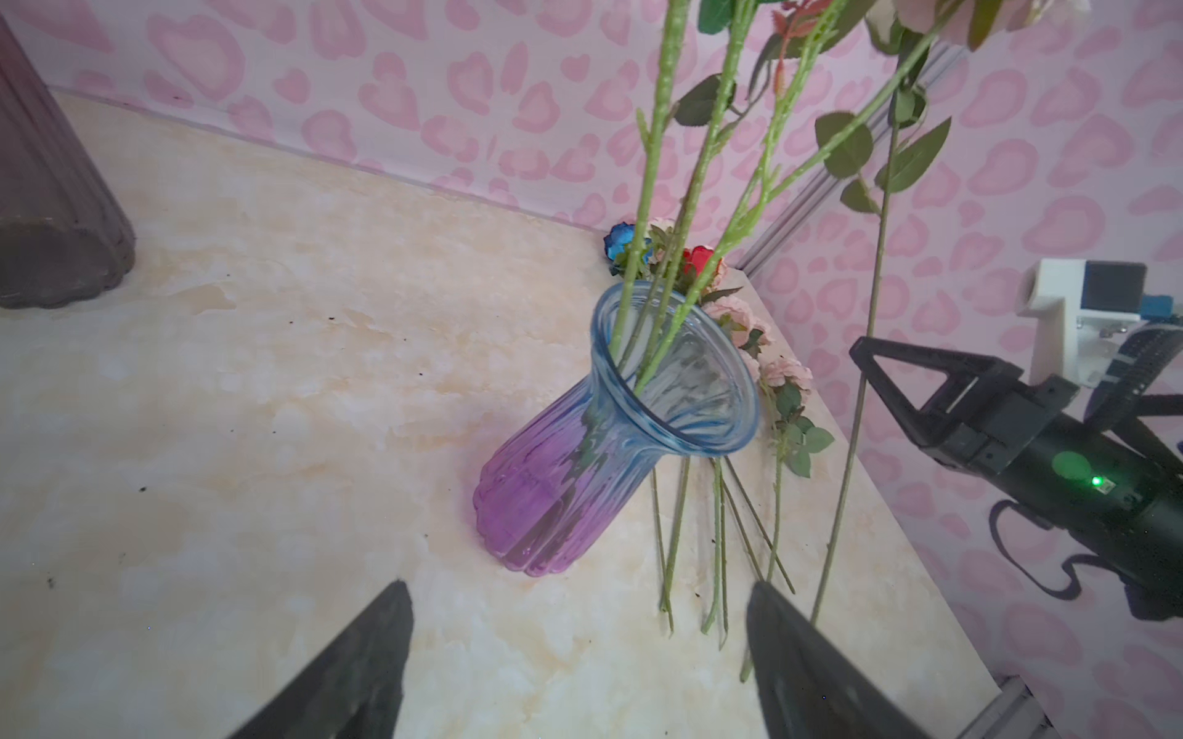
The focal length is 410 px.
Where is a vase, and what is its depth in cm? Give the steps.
Pixel: (561, 478)
Edges: (532, 575), (710, 318)
Apparent span = √((710 - 532)² + (575 - 318)²) = 313 px
Real span ≈ 21.7 cm
Depth = focal length · real span / apparent span = 410 · 21.7 / 313 = 28.4 cm
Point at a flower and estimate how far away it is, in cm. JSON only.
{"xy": [782, 367], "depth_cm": 62.0}
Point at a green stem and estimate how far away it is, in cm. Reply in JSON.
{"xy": [626, 294], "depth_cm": 20.9}
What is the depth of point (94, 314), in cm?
30.0
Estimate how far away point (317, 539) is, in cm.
28.6
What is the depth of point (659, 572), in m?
0.392
